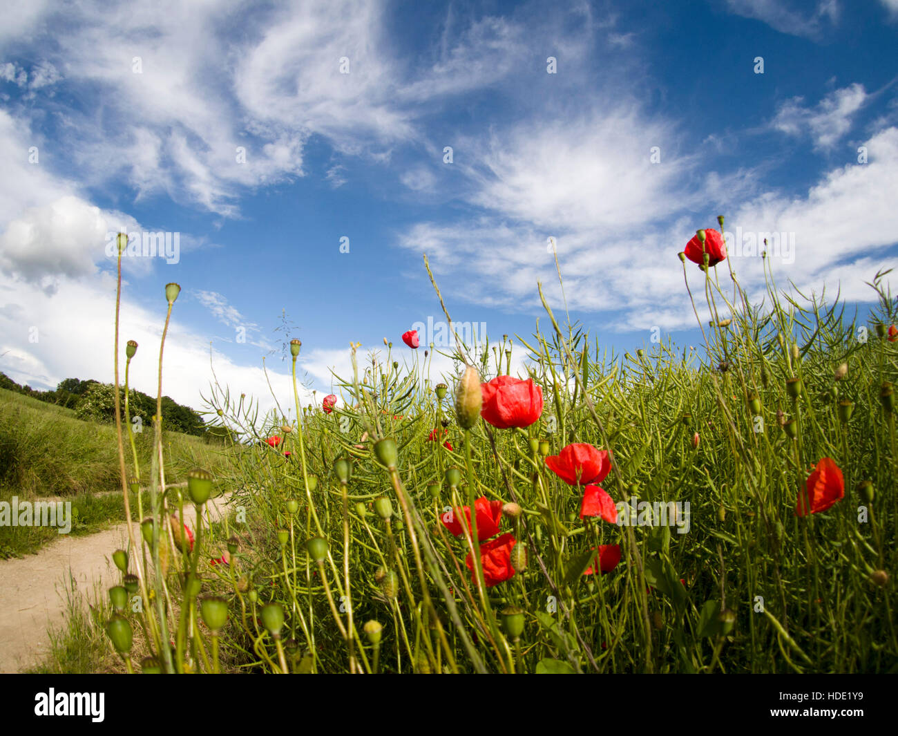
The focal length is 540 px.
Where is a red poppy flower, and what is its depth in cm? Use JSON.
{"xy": [580, 464], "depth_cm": 46.2}
